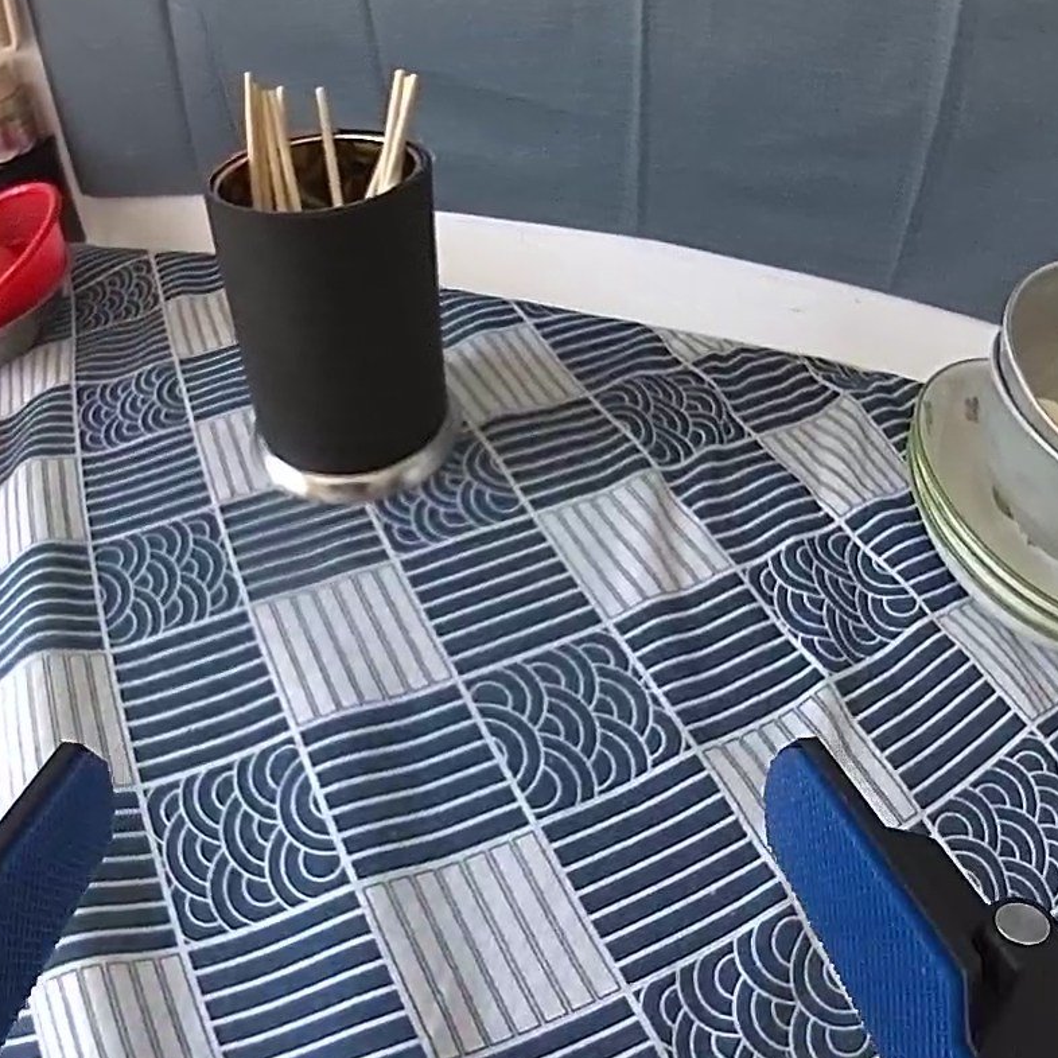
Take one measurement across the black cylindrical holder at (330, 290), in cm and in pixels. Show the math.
True span ≈ 9.8 cm
Edge pixels: (236, 327), (438, 311)
Span in the image = sqrt((438 - 236)^2 + (327 - 311)^2) = 203 px
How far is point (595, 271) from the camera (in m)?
0.59
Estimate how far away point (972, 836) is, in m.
0.28
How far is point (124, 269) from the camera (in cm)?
62.4
